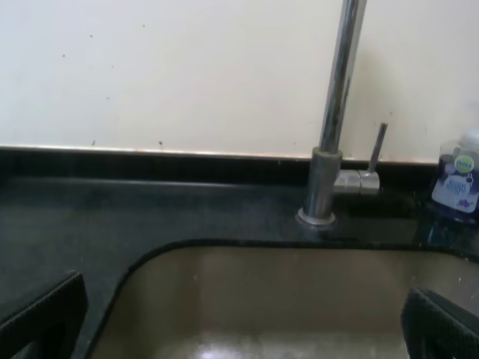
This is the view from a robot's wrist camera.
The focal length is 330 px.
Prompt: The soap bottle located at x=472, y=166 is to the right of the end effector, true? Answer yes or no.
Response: Yes.

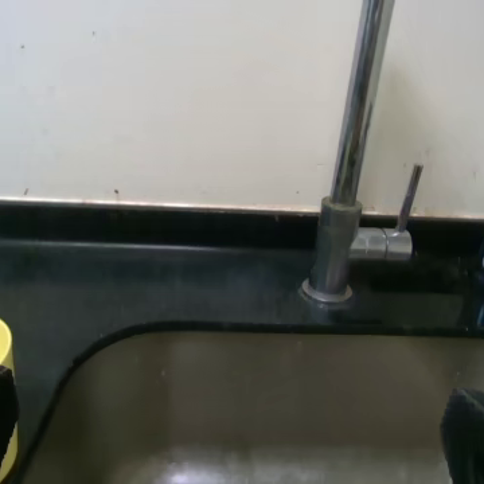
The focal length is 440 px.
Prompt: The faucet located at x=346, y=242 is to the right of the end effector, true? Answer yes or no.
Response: Yes.

